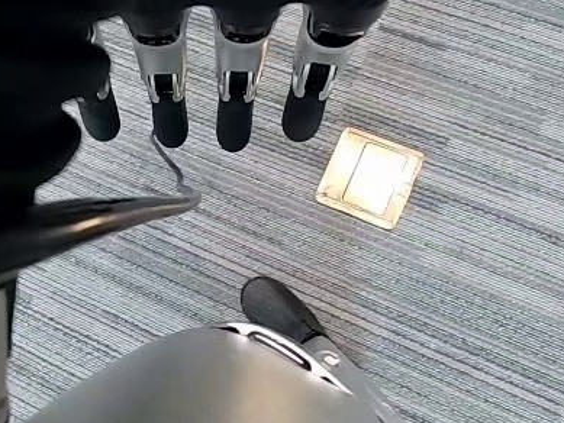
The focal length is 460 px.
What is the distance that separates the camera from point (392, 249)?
0.581 metres

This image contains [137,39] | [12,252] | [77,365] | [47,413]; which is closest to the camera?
[12,252]

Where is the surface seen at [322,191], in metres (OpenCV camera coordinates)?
(0.049, -0.023, 0.590)

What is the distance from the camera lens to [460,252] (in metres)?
0.586

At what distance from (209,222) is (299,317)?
16.2 centimetres

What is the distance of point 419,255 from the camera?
0.582 meters

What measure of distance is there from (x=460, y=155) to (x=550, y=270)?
6.61 inches

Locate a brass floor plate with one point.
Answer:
(371, 177)

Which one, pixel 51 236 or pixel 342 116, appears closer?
pixel 51 236

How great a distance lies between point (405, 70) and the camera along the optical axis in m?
0.630

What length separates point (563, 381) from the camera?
1.866ft

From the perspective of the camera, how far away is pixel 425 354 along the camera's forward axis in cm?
56.0

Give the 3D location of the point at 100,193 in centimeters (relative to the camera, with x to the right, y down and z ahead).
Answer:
(-23.0, -2.4, 55.5)

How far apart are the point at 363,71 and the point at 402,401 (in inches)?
16.13

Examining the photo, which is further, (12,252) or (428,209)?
(428,209)

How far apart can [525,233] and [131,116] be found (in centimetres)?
50.1

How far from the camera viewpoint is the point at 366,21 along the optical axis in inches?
4.92

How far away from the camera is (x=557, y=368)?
0.571 m
